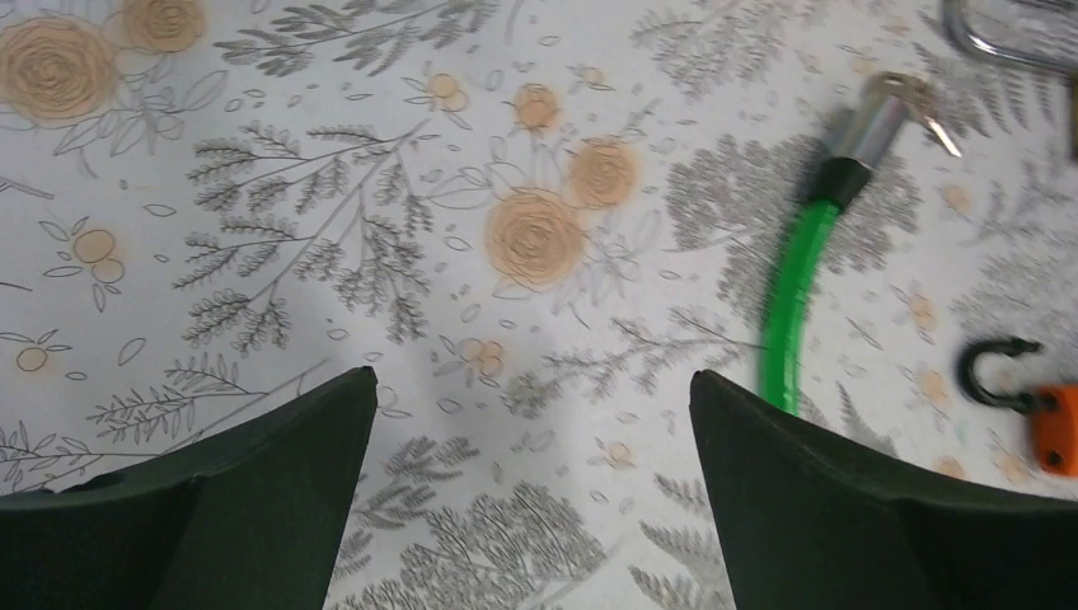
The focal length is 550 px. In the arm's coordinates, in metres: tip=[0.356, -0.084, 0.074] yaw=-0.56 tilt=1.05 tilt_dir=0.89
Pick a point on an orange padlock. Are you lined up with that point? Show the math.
Orange padlock: at (1045, 406)
Going straight down, the gripper lands at: (500, 385)
Offset right in the picture ≈ 0.258 m
Offset up in the picture ≈ -0.007 m
Picture right, in the arm's axes = (cos(yaw), sin(yaw)) = (cos(-0.56), sin(-0.56)) = (0.847, -0.531)
Picture up, in the arm's axes = (-sin(yaw), cos(yaw)) = (0.531, 0.847)
Move = offset right × picture right + offset up × picture up = 0.258 × (0.847, -0.531) + (-0.007) × (0.531, 0.847) = (0.215, -0.143) m
Target = tip + move = (0.356, -0.084) + (0.215, -0.143) = (0.571, -0.227) m
Distance to move = √(0.215² + (-0.143)²) = 0.258 m
Lined up (within 0.02 m)? 0.258 ≥ 0.02, so no
